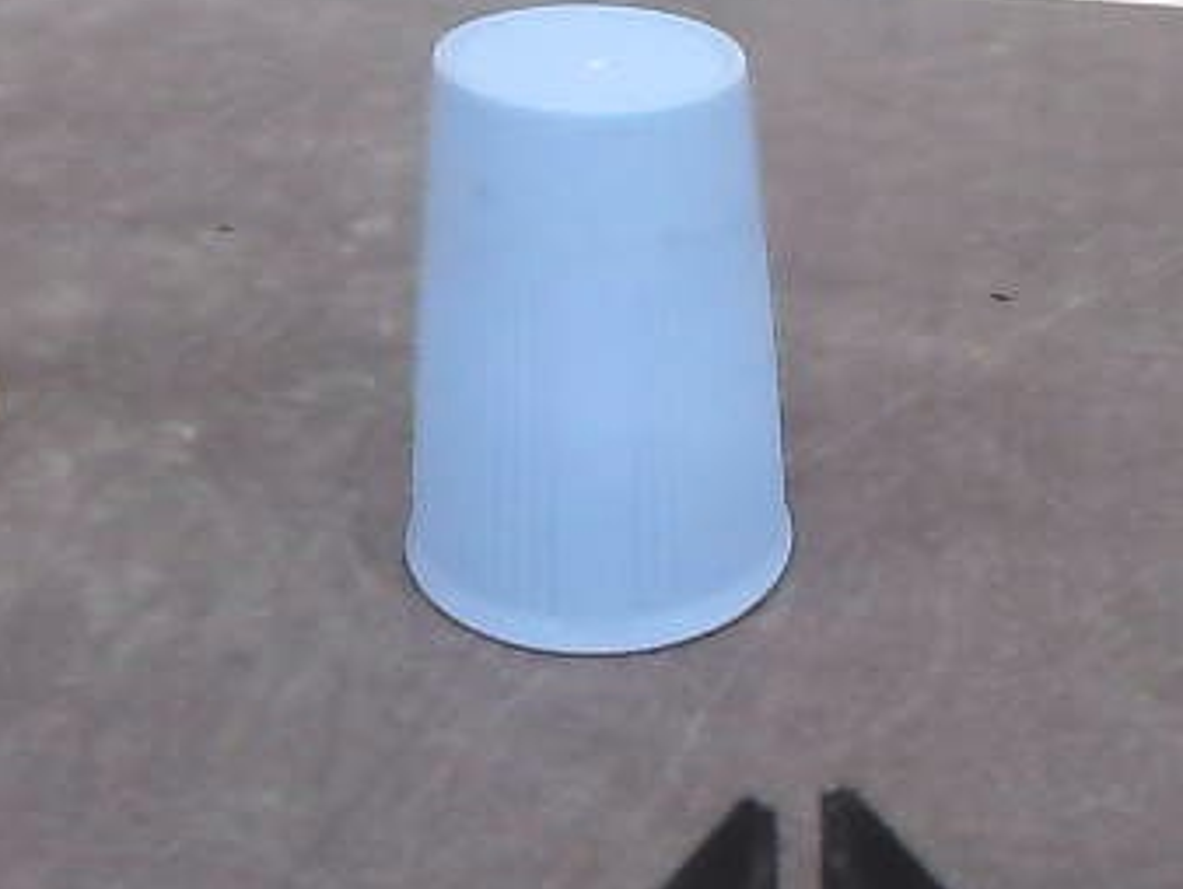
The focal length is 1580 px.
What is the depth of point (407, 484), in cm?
36.1
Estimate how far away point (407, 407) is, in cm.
38.9
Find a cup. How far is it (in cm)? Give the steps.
Position in the image: (600, 509)
Edge pixels: (598, 5), (598, 652)
Apparent size = 652 - 5 = 647 px
Actual size: about 12.5 cm
Depth = focal length * actual size / apparent size = 1580 * 12.5 / 647 = 30.5 cm
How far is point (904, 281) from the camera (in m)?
0.461
